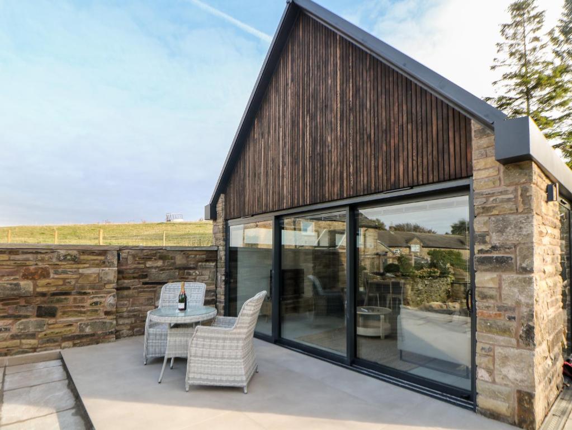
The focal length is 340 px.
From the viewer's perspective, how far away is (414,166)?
12.6 ft

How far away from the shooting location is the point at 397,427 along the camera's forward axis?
9.64 feet

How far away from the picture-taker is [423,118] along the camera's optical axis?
150 inches

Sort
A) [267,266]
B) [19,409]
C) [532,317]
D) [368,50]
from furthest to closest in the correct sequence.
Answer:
[267,266] > [368,50] > [19,409] > [532,317]

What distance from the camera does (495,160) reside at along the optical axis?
3074 millimetres

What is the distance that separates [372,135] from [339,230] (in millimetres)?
1360

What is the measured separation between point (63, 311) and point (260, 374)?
3.54 metres

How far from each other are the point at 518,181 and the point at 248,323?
2.96 meters

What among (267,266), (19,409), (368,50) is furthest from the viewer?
(267,266)

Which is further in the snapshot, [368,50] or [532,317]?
[368,50]

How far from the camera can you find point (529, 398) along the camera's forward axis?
2863 millimetres

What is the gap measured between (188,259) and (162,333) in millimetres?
2375

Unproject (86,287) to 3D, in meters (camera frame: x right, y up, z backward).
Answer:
(-3.34, -1.21, -5.72)

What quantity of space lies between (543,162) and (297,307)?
12.5 ft

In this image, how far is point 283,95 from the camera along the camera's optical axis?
5895 mm

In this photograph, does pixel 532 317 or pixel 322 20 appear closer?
pixel 532 317

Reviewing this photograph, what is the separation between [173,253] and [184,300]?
7.51 feet

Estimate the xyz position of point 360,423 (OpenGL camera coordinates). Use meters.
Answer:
(0.65, -1.83, -3.01)

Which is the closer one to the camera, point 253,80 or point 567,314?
point 567,314

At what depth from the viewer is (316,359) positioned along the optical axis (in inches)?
191

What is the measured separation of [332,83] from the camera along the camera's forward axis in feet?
16.2

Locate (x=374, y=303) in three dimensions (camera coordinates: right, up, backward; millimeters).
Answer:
(1118, -1122, -4328)

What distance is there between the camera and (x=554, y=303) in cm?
356
